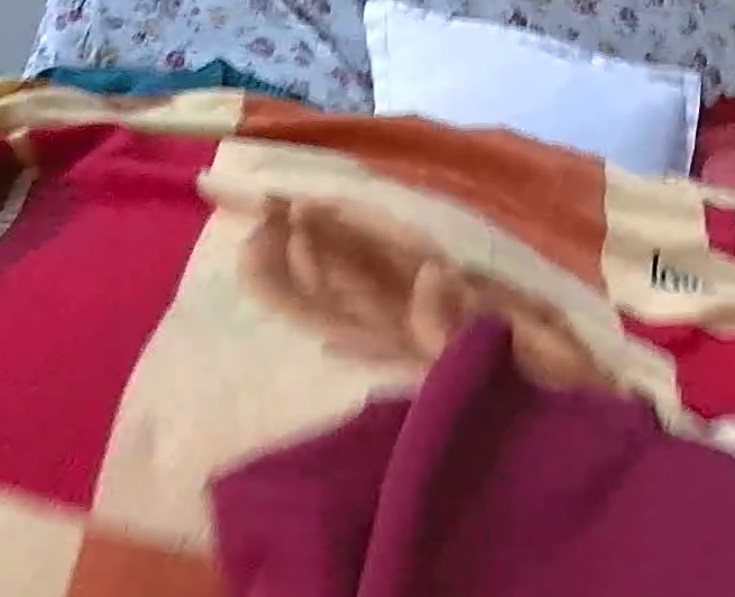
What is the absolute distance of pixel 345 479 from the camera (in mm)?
171

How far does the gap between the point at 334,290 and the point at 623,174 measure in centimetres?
29.3

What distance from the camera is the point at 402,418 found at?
7.41 inches

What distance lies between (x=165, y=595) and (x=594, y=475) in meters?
0.136

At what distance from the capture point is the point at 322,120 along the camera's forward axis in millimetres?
424

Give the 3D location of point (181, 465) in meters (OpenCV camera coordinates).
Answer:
(-0.056, 0.050, 0.197)

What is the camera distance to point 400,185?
390 millimetres

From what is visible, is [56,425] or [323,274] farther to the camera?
[323,274]

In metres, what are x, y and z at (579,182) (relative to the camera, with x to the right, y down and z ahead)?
(0.147, -0.084, 0.460)

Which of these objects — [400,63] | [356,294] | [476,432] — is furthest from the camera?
[400,63]

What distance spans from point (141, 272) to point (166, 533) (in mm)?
125

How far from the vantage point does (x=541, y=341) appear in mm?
296

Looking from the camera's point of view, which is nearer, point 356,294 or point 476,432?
point 476,432

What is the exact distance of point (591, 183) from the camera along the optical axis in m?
0.463

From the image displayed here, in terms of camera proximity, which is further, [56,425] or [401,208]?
[401,208]

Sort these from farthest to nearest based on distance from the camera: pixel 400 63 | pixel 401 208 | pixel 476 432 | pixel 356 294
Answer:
pixel 400 63 → pixel 401 208 → pixel 356 294 → pixel 476 432

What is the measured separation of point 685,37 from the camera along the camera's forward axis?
0.804 m

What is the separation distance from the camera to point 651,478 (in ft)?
0.702

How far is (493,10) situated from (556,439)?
0.701 metres

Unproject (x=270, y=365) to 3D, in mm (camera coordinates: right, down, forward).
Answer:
(-33, 23, 234)

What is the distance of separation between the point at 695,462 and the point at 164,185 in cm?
26.5

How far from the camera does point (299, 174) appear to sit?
14.46 inches

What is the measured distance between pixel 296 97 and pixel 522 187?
0.382m
